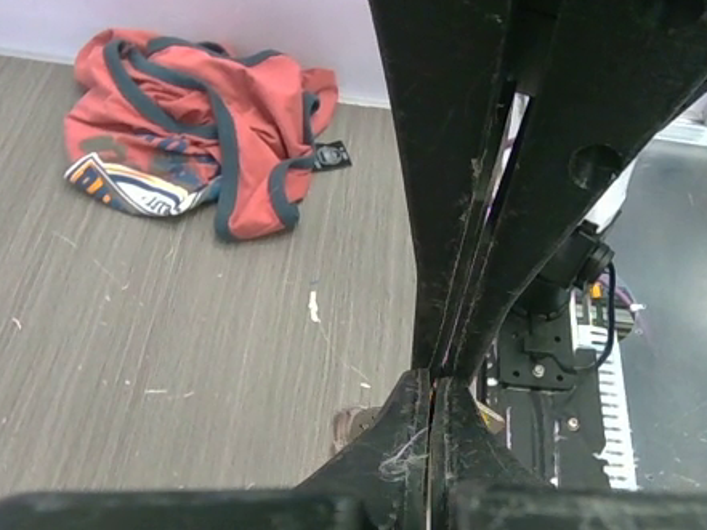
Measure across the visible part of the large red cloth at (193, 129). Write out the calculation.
True span: about 23.3 cm
Edge pixels: (78, 99), (313, 161)
Span in pixels = sqrt((313 - 78)^2 + (161 - 99)^2) = 243 px
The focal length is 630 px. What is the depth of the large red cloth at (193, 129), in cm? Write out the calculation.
Depth = focal length * true span / span in pixels = 630 * 23.3 / 243 = 60.4 cm
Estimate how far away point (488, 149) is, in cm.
10.4
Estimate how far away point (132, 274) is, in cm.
56.4
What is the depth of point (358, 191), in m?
0.653
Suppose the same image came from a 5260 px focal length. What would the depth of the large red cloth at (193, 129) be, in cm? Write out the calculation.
Depth = focal length * true span / span in pixels = 5260 * 23.3 / 243 = 504.4 cm
